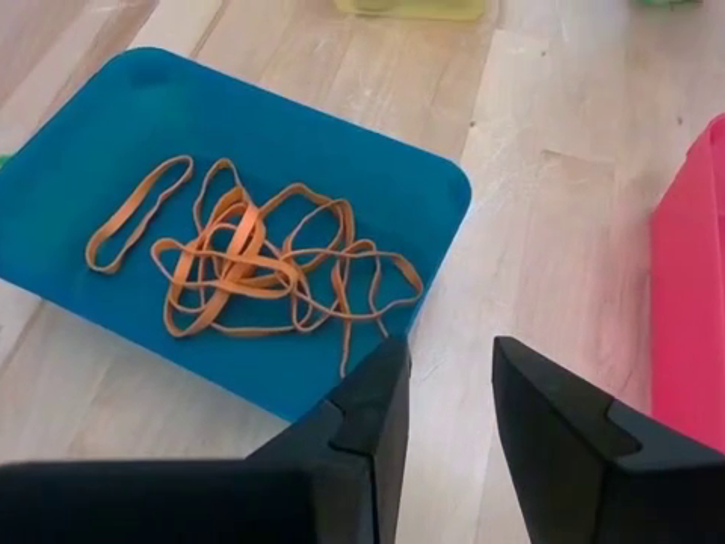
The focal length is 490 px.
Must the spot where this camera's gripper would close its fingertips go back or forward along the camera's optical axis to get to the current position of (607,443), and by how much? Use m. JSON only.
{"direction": "back", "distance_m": 0.047}

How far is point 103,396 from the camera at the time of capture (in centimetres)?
24.2

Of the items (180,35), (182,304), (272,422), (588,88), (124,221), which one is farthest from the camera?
(180,35)

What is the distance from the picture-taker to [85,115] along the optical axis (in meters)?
0.239

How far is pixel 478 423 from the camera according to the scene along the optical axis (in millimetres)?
230

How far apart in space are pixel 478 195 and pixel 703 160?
115 mm

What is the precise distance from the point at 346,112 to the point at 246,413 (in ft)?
0.620

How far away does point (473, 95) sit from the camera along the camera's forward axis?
1.036ft

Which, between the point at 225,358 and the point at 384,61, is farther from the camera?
the point at 384,61

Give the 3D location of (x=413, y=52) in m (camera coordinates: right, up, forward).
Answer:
(0.035, 0.150, 0.333)

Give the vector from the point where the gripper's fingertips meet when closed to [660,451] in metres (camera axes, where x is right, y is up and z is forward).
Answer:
(0.017, -0.003, -0.050)

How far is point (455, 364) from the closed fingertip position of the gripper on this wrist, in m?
0.140

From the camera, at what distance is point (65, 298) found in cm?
26.1

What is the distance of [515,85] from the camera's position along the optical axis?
0.319 metres

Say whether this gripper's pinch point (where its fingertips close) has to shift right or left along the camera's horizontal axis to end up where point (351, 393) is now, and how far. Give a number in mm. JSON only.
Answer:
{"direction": "left", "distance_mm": 22}

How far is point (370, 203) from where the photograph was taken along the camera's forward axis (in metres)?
0.265

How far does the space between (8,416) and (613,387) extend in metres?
0.289

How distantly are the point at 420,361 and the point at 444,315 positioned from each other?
0.028 meters

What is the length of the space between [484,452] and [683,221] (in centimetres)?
14.6

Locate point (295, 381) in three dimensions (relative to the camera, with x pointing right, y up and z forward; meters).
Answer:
(-0.032, -0.053, 0.239)

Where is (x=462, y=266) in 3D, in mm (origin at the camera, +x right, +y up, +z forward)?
(55, 3, 265)

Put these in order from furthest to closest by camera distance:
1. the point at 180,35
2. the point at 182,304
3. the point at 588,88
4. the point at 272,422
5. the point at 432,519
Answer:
the point at 180,35, the point at 588,88, the point at 182,304, the point at 272,422, the point at 432,519

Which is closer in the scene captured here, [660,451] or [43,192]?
[660,451]

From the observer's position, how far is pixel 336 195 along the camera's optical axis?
27.0cm

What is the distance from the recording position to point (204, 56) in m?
0.335

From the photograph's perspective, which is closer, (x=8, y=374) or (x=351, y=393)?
(x=351, y=393)

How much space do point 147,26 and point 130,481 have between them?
1.261ft
